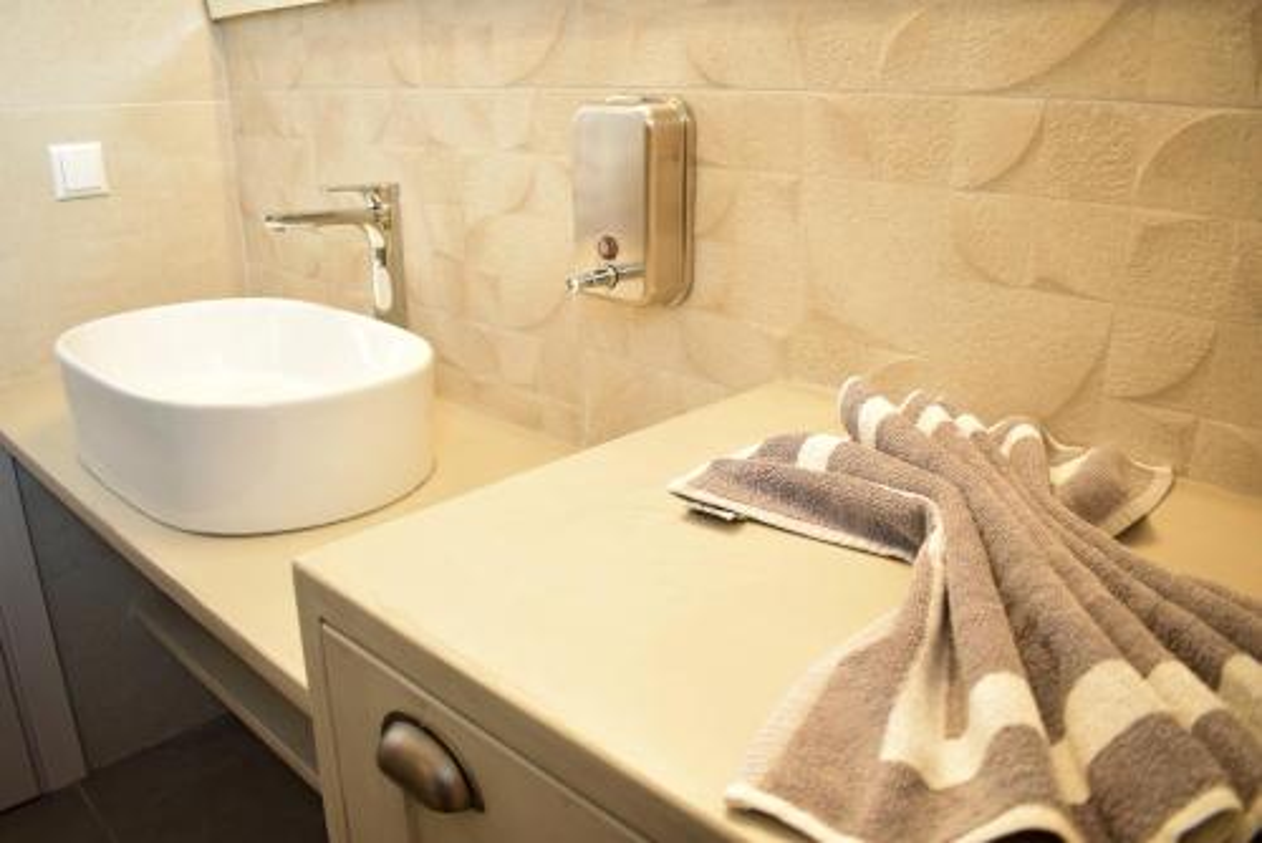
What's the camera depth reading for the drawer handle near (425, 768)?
80.2 cm
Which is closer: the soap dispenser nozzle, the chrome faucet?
The soap dispenser nozzle
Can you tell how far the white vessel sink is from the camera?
117.4 cm
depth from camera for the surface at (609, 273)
122.5 cm
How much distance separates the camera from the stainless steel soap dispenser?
119.2 cm
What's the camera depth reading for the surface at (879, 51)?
104.5 cm
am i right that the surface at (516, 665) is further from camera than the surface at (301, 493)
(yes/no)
No
